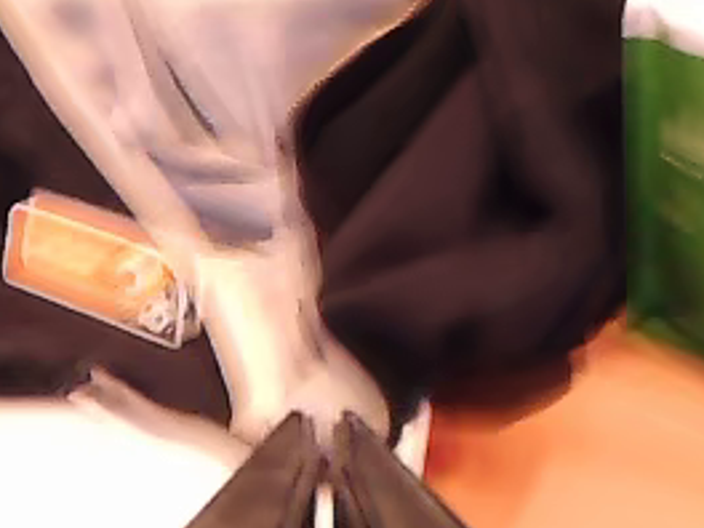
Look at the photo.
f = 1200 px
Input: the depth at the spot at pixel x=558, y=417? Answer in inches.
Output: 16.6 in
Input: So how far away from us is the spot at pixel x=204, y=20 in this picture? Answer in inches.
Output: 18.0 in
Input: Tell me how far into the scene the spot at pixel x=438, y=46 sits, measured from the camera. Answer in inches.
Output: 17.3 in
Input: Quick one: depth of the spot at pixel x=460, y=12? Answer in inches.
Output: 17.2 in
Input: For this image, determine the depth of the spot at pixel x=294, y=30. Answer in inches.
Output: 17.7 in
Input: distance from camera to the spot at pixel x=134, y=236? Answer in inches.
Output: 18.9 in
